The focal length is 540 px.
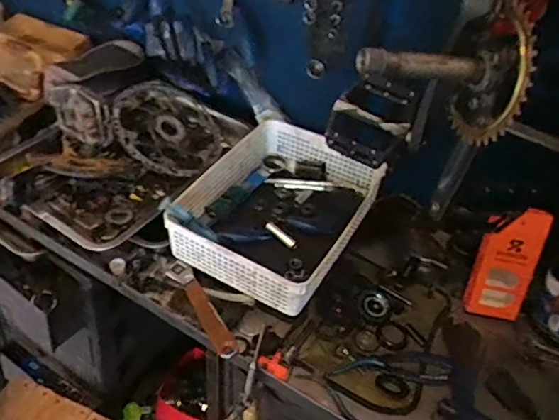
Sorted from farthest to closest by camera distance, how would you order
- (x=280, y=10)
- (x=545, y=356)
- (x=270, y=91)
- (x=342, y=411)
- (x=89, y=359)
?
(x=89, y=359), (x=270, y=91), (x=280, y=10), (x=545, y=356), (x=342, y=411)

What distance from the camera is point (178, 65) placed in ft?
3.32

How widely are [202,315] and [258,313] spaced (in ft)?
0.31

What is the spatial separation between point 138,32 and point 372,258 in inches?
23.09

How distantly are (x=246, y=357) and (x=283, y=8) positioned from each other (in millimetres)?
541

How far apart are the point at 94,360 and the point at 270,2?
808mm

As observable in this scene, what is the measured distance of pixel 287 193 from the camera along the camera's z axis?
956 mm

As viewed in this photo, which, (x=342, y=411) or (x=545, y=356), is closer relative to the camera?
(x=342, y=411)

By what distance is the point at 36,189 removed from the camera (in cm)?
82.7

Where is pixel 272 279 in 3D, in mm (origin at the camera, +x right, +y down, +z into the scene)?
(-10, 93, 730)

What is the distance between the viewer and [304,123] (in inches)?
38.94

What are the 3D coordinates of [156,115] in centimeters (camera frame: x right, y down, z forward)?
(-21.4, -16.5, 93.8)

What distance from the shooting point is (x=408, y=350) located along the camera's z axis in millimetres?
789

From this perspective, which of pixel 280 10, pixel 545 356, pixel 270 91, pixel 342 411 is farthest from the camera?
pixel 270 91

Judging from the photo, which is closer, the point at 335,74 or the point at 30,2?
the point at 335,74

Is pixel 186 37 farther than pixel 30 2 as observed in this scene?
No

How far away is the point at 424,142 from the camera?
61.8 cm

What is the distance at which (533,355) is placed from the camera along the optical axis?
782 millimetres

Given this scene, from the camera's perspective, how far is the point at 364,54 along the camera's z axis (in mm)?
484

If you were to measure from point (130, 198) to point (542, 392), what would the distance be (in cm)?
68.4

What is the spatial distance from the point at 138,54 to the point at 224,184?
0.35 meters

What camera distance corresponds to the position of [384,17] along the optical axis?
808 mm

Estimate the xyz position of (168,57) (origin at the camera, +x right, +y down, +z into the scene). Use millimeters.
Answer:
(-207, -284, 1007)
